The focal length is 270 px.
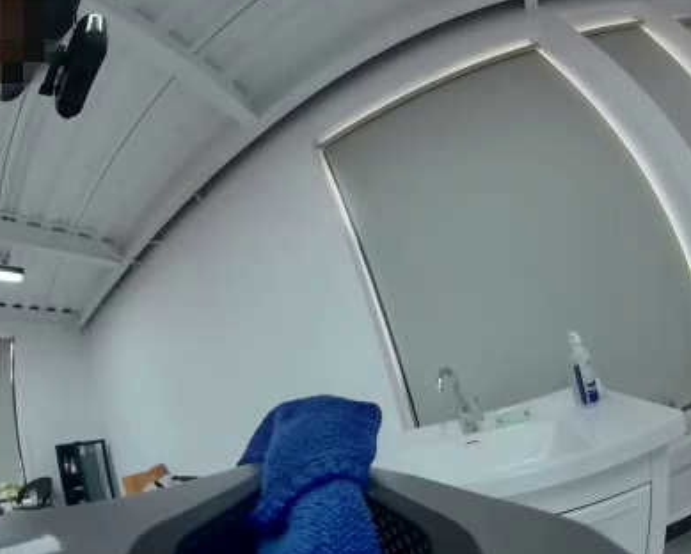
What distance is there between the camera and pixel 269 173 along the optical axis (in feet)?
5.522

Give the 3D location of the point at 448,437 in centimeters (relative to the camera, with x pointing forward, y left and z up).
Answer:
(82.1, -38.0, -55.1)

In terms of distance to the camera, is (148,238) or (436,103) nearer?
(436,103)

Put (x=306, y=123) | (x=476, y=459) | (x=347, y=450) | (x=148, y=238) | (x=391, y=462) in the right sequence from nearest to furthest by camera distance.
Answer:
1. (x=347, y=450)
2. (x=476, y=459)
3. (x=391, y=462)
4. (x=306, y=123)
5. (x=148, y=238)

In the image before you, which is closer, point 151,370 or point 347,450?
point 347,450

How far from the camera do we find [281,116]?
1601 millimetres

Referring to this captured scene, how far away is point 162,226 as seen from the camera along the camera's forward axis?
201.8 centimetres

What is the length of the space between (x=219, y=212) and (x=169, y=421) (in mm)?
1690

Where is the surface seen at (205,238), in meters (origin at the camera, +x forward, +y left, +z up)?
(1.830, 1.018, 0.308)

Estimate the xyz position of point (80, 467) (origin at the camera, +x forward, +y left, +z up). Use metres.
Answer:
(1.688, 3.018, -2.065)

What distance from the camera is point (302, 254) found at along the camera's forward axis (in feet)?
4.696

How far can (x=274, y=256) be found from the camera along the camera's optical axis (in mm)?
1509

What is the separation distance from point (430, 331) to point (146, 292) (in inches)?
95.07

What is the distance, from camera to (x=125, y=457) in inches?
74.07

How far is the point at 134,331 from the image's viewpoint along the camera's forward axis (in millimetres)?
2111

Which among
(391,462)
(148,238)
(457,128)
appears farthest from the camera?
(148,238)

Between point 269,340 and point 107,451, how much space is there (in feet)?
9.810

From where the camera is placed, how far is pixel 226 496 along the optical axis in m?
0.058

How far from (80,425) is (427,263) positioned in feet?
13.840

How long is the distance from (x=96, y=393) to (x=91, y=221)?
2288 millimetres

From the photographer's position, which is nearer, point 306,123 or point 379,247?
point 379,247

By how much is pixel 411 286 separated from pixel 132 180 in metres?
2.146

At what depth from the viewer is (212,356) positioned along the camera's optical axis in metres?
1.565
